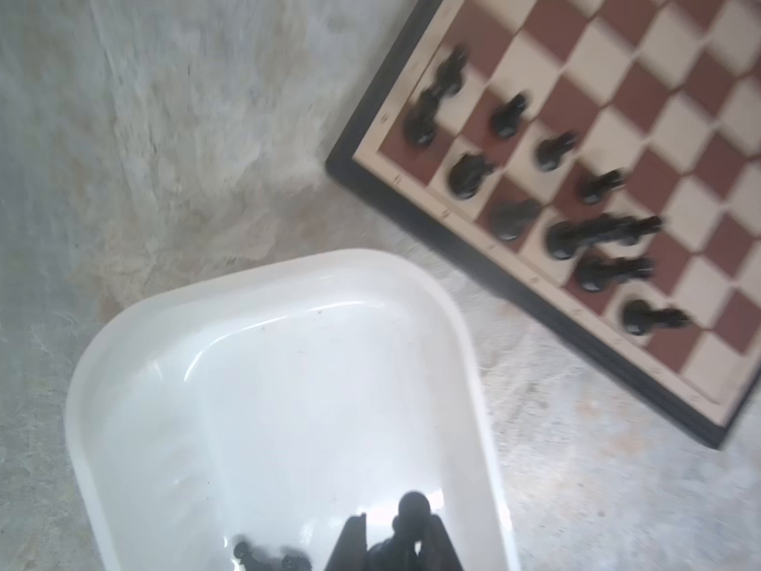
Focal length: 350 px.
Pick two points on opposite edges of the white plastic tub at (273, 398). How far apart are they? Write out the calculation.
Real size ~ 16.3 cm
Edge pixels: (88, 512), (487, 426)
Size in the image = sqrt((487 - 88)**2 + (512 - 426)**2) = 408 px
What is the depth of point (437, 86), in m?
0.185
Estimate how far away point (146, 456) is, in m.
0.162
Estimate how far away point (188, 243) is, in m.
0.196
